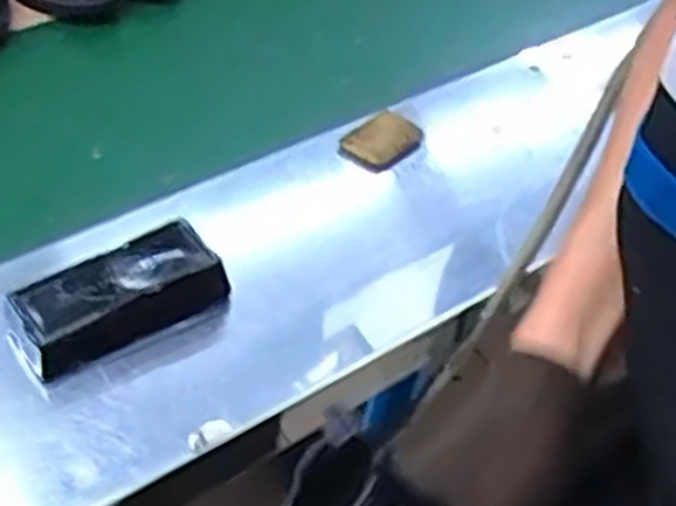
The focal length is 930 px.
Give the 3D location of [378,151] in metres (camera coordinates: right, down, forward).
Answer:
(0.033, -0.090, 0.851)

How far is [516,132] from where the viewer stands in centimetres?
111.7

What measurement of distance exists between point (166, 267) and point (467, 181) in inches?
22.50

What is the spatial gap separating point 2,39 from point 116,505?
0.58m

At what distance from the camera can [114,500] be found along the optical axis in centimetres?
56.1

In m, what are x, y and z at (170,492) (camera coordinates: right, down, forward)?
(-0.111, 0.158, 0.592)

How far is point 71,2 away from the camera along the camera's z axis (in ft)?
3.20

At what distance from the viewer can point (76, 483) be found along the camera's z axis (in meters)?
0.57

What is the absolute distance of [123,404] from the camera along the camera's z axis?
61.5 cm

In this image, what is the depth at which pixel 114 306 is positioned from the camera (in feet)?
2.06

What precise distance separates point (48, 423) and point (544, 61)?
28.59 inches

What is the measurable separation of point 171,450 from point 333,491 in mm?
273

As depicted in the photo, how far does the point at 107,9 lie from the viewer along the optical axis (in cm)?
100.6

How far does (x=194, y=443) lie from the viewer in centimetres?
60.0

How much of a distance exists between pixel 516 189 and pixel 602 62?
170mm

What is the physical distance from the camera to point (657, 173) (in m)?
0.35

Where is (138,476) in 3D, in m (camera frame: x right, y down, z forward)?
(-0.129, 0.144, 0.577)
